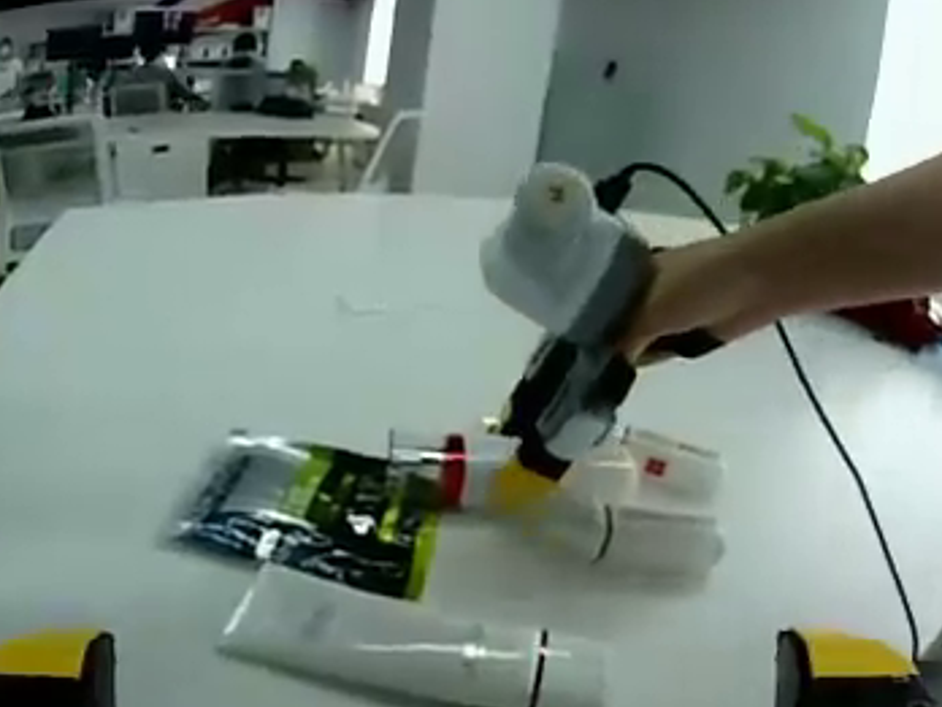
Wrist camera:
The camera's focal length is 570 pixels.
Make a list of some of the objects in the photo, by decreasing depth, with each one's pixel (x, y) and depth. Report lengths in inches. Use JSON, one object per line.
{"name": "green potted plant", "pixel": [767, 188], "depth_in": 37.2}
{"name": "green black snack packet", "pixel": [339, 516], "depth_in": 13.5}

